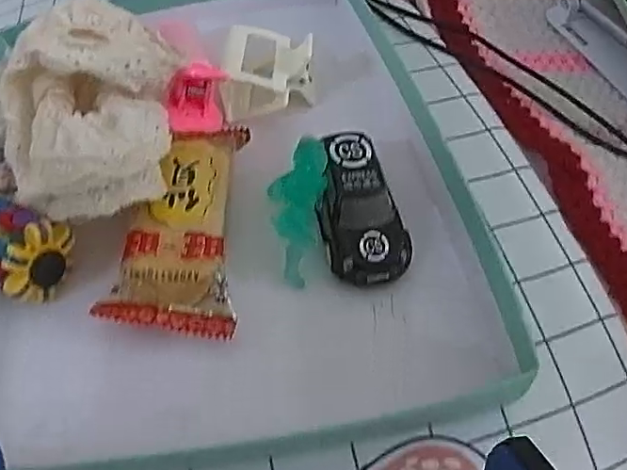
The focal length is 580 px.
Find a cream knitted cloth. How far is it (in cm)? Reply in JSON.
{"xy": [79, 104], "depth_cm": 22.8}
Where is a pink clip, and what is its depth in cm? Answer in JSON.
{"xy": [196, 94], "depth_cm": 25.7}
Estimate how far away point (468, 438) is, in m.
0.19
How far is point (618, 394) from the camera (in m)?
0.19
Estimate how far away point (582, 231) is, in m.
0.24
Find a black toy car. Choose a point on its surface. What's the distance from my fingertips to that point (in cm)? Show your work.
Where the fingertips would meet: at (242, 425), depth ≈ 12.9 cm
Black toy car: at (360, 205), depth ≈ 22.1 cm
Forward = object depth − fingertip depth = 22.1 − 12.9 = 9.2 cm
Right of the fingertips ≈ 4.6 cm
Down from the fingertips ≈ -6.0 cm
Distance = √(forward² + right² + down²) = √(9.2² + 4.6² + (-6.0)²) = 11.9 cm
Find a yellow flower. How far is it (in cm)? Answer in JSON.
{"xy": [26, 254], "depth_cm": 22.4}
